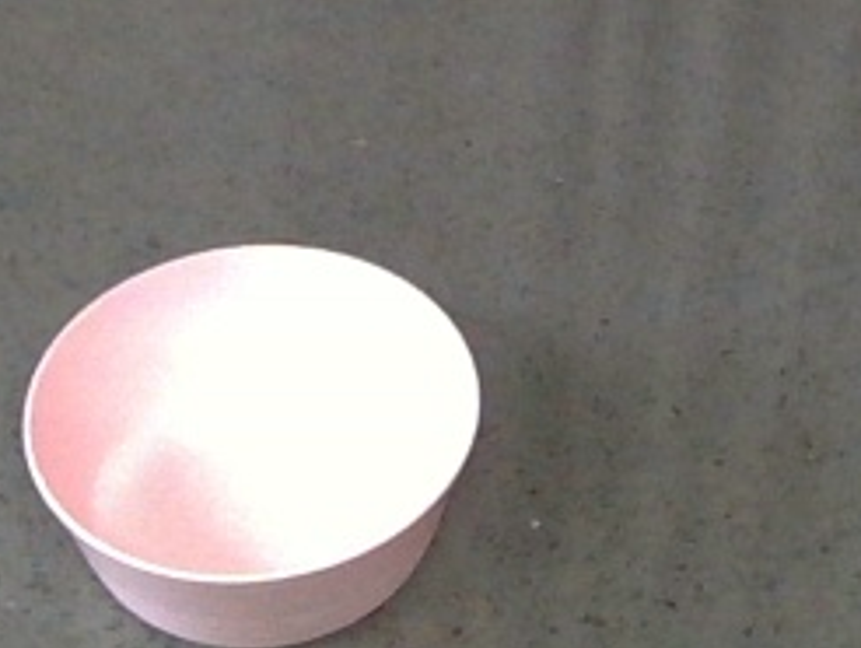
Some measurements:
Q1. Does the bowl surpass 9 cm in width?
(A) No
(B) Yes
A1. B

Q2. Tell me the distance from the viewpoint to the bowl.
(A) 41.5 cm
(B) 80.2 cm
A2. A

